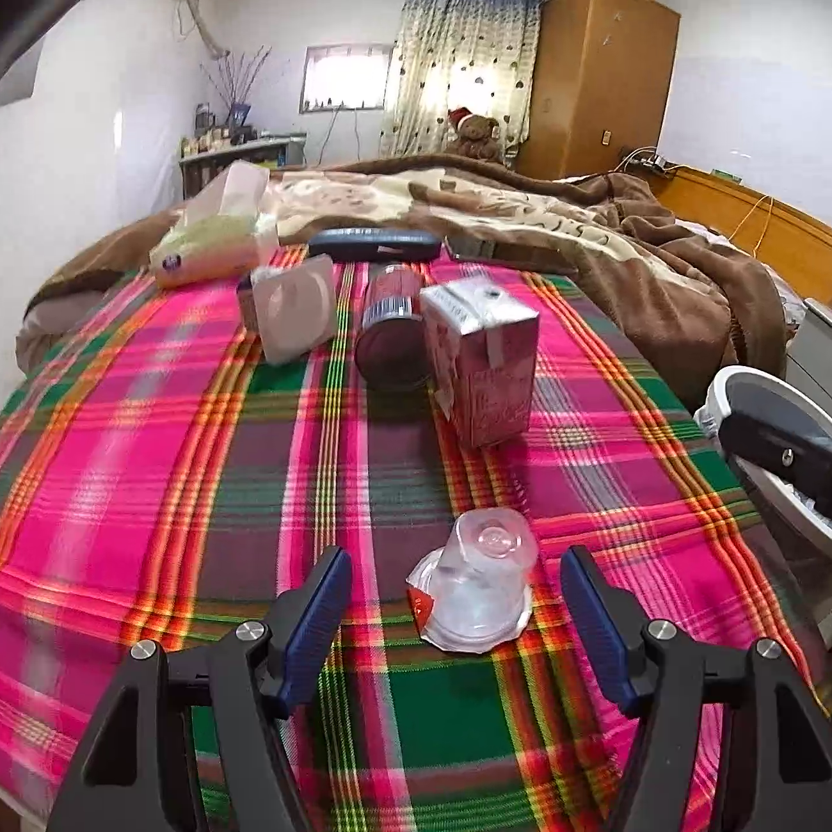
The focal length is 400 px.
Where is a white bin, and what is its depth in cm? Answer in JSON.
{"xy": [774, 401], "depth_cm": 33.5}
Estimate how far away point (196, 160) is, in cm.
144.5
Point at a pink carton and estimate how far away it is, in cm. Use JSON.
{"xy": [482, 361], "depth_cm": 15.9}
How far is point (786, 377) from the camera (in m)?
0.73
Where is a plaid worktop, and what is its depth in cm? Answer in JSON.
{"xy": [143, 461], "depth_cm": 16.3}
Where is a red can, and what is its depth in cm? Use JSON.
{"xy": [391, 336], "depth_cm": 20.3}
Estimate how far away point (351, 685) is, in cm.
11.2
